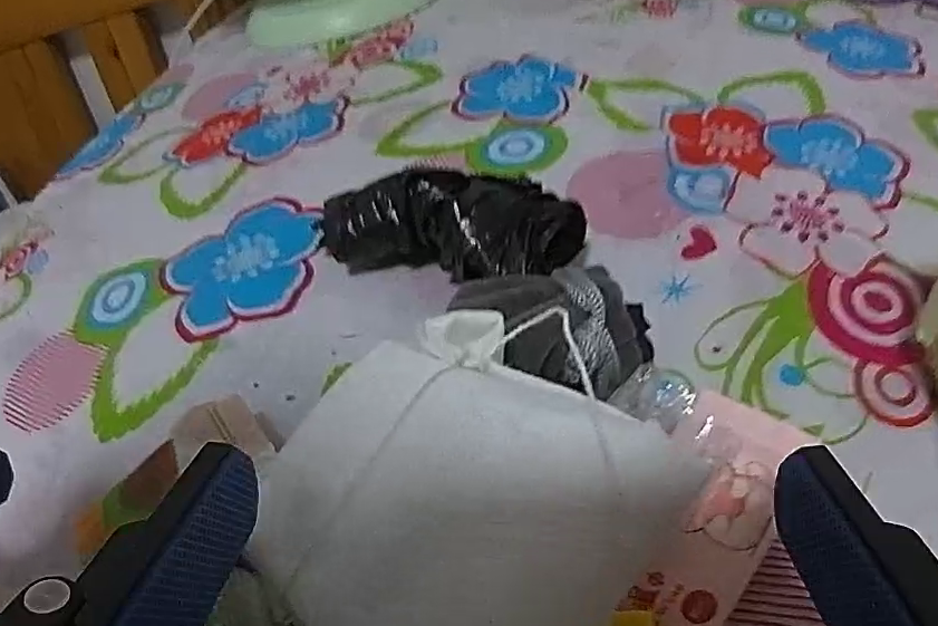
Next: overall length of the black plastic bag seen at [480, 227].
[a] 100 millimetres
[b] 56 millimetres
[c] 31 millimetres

a

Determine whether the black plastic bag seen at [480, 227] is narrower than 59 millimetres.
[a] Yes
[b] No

a

